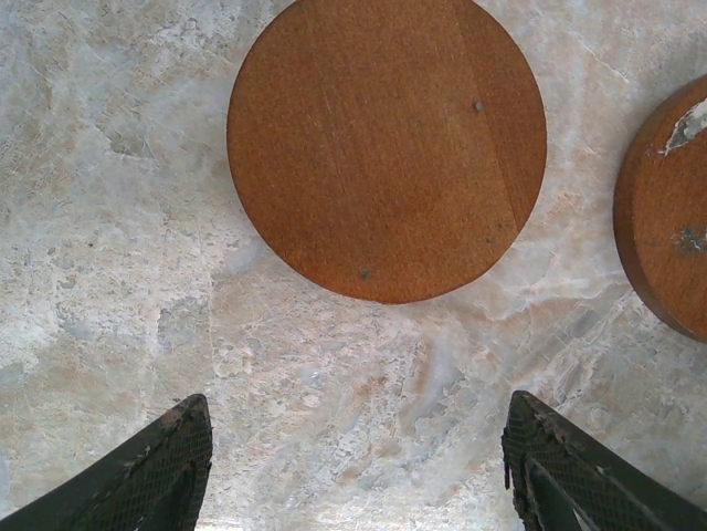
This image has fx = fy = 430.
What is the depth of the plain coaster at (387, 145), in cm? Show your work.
True span ≈ 10.8 cm
Edge pixels: (228, 152), (546, 152)
Span in the image = 546 − 228 = 318 px
Depth = focal length × true span ÷ span in the image = 430 × 10.8 ÷ 318 = 14.6 cm
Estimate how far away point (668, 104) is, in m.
0.154
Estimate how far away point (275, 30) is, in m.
0.140
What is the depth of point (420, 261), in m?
0.147
